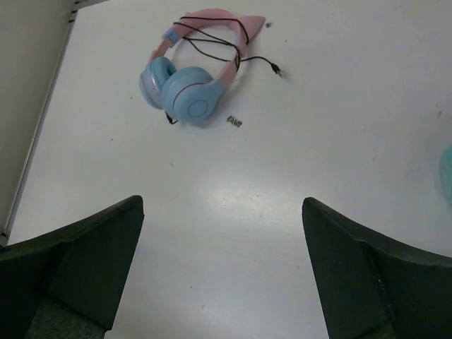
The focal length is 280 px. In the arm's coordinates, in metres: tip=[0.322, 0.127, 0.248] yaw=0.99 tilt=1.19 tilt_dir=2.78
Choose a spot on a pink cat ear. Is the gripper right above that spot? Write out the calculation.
Pink cat ear: at (253, 22)
Going straight down, the gripper lands at: (314, 226)
Error right in the image ≈ -0.074 m
Error up in the image ≈ 0.330 m
Image right, in the arm's axes = (cos(yaw), sin(yaw)) = (cos(0.99), sin(0.99)) = (0.549, 0.836)
Image up, in the arm's axes = (-sin(yaw), cos(yaw)) = (-0.836, 0.549)
Move = error right × image right + error up × image up = -0.074 × (0.549, 0.836) + 0.330 × (-0.836, 0.549) = (-0.317, 0.119) m
New position = tip + move = (0.322, 0.127) + (-0.317, 0.119) = (0.005, 0.246) m
Length of the move = √((-0.317)² + 0.119²) = 0.339 m
Lined up (within 0.02 m)? 0.339 ≥ 0.02, so no
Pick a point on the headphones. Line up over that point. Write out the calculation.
Headphones: at (187, 92)
Going straight down, the gripper lands at: (314, 226)
Error right in the image ≈ -0.148 m
Error up in the image ≈ 0.186 m
Image right, in the arm's axes = (cos(yaw), sin(yaw)) = (cos(0.99), sin(0.99)) = (0.549, 0.836)
Image up, in the arm's axes = (-sin(yaw), cos(yaw)) = (-0.836, 0.549)
Move = error right × image right + error up × image up = -0.148 × (0.549, 0.836) + 0.186 × (-0.836, 0.549) = (-0.237, -0.022) m
New position = tip + move = (0.322, 0.127) + (-0.237, -0.022) = (0.085, 0.105) m
Length of the move = √((-0.237)² + (-0.022)²) = 0.238 m
Lined up to begin with (within 0.02 m)? 0.238 ≥ 0.02, so no
